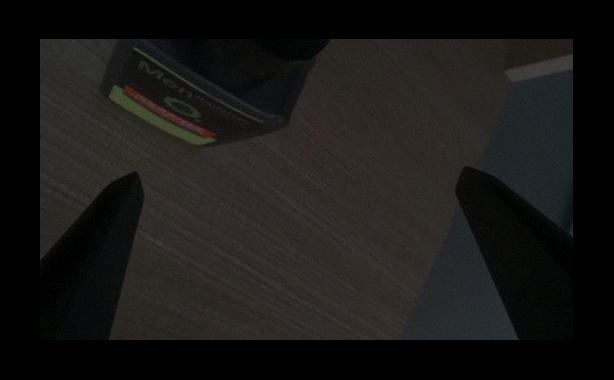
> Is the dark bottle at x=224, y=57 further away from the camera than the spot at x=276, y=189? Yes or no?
no
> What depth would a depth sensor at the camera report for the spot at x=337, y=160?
The depth is 10 inches.
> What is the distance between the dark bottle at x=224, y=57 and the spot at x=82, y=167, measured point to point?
Estimated: 4 inches.
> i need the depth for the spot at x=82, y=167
That's 7 inches.
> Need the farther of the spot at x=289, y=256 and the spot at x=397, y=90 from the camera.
The spot at x=397, y=90 is further.
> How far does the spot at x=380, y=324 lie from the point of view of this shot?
I'd say 12 inches.
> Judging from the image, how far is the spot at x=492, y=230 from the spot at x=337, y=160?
Estimated: 6 inches.
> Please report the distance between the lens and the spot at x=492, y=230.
Depth: 4 inches.
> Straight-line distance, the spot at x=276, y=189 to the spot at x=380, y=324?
5 inches
